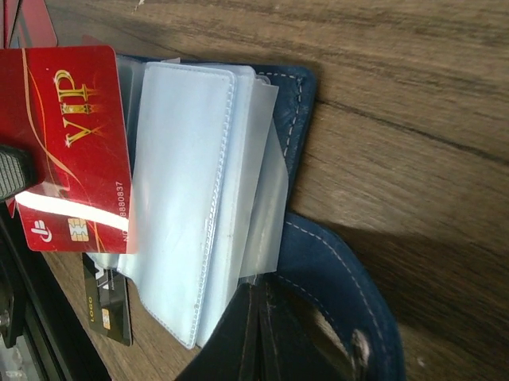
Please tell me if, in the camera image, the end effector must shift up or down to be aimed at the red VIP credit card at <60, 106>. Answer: up
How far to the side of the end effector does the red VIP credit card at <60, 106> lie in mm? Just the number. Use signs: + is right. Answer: -79
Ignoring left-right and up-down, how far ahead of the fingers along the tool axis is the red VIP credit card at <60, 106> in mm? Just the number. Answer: 52
